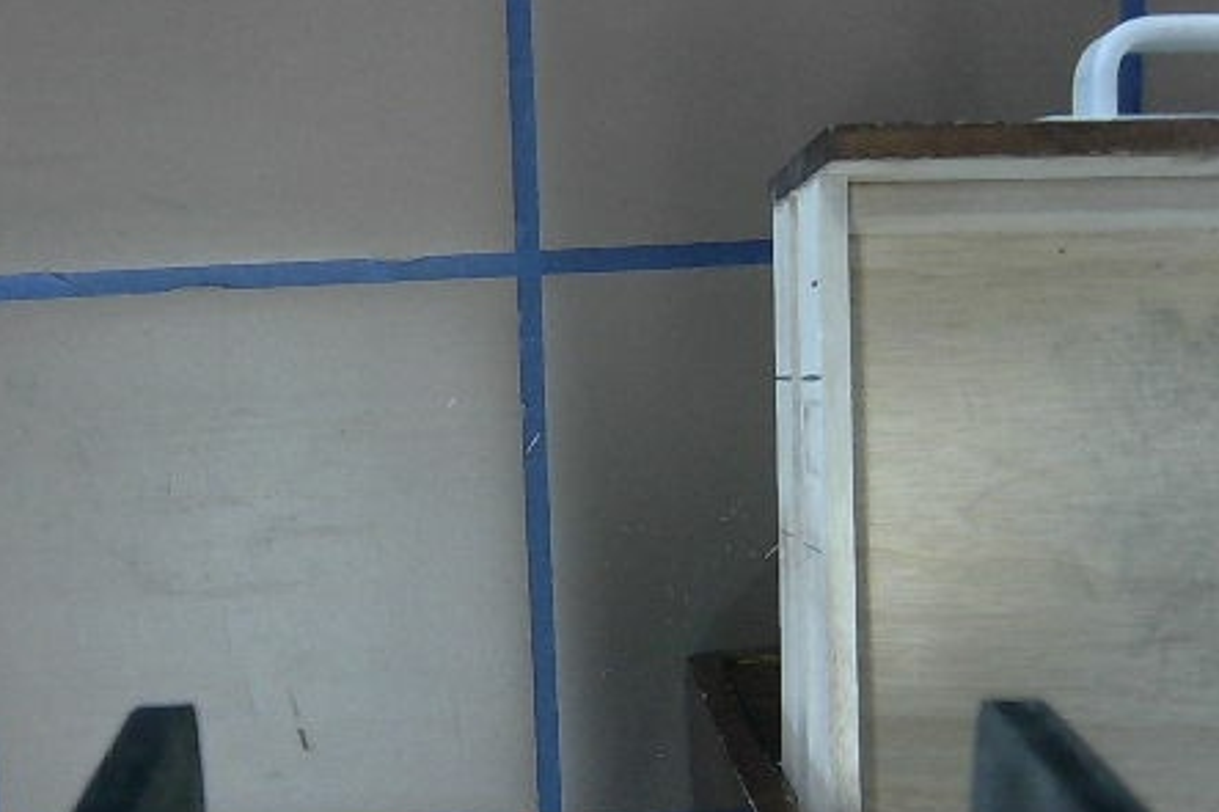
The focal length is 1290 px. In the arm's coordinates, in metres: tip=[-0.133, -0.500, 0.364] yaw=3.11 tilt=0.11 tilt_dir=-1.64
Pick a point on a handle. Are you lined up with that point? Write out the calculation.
Handle: at (1168, 34)
Where the gripper would land: (542, 412)
Offset right in the image: about 0.176 m
Offset up in the image: about 0.121 m
Image right, in the arm's axes = (cos(yaw), sin(yaw)) = (cos(3.11), sin(3.11)) = (-1.000, 0.032)
Image up, in the arm's axes = (-sin(yaw), cos(yaw)) = (-0.032, -1.000)
Move = offset right * image right + offset up * image up = 0.176 * (-1.000, 0.032) + 0.121 * (-0.032, -1.000) = (-0.180, -0.115) m
Goal = tip + move = (-0.133, -0.500) + (-0.180, -0.115) = (-0.313, -0.615) m
Distance to move = sqrt((-0.180)^2 + (-0.115)^2) = 0.214 m
Lined up (within 0.02 m)? 0.214 >= 0.02, so no
